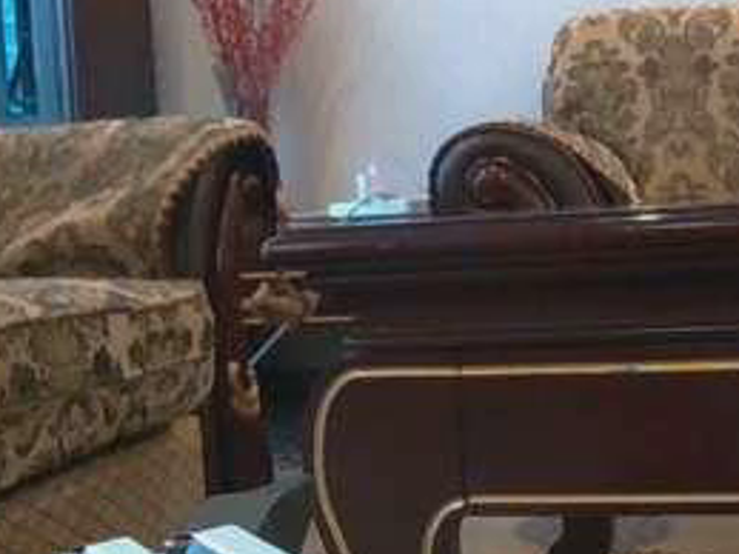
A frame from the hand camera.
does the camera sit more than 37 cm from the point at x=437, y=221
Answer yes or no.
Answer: Yes
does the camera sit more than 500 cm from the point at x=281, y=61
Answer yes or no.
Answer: No
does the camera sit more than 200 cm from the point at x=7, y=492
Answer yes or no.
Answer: No
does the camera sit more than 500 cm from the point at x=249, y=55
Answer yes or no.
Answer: No
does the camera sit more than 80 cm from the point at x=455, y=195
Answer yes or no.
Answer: Yes
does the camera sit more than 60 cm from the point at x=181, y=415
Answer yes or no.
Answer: Yes
